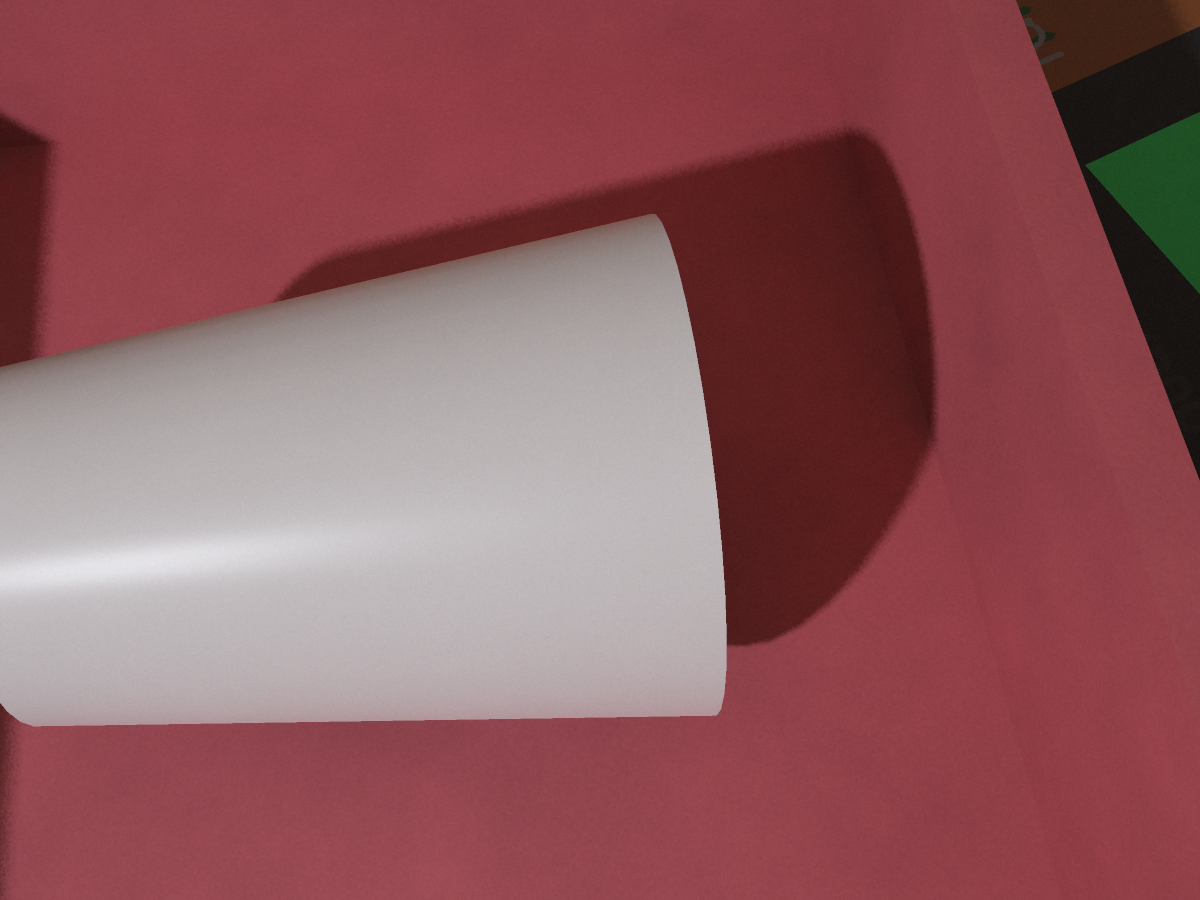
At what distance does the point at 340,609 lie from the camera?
0.626 feet

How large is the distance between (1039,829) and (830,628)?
5.2cm

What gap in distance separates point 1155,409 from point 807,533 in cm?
8.4

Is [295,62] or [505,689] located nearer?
[505,689]

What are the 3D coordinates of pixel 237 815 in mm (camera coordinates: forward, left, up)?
(243, 67, -67)

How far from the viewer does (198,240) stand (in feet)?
0.99

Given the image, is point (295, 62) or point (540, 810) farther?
point (295, 62)

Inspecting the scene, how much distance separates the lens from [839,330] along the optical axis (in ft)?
0.95

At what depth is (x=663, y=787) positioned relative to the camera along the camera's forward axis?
0.24 meters

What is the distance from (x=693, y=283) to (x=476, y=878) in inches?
5.35

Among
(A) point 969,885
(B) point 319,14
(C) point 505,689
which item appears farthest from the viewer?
(B) point 319,14

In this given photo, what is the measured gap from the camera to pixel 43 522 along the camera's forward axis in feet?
0.63

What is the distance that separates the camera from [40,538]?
0.19 meters

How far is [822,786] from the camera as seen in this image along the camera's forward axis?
245 mm

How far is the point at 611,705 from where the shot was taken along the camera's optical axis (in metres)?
0.21

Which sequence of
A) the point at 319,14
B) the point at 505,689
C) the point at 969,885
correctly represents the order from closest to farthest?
the point at 505,689
the point at 969,885
the point at 319,14

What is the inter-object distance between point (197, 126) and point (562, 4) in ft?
0.31

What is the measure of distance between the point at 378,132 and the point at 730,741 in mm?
167

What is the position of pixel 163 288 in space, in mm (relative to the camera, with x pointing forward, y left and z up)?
(296, 98, 36)

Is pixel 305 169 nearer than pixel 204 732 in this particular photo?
No

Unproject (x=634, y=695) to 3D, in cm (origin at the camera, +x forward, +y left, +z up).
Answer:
(20.3, -0.5, -3.8)

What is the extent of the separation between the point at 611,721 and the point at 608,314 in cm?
9.2

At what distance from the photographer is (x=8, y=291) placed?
296mm
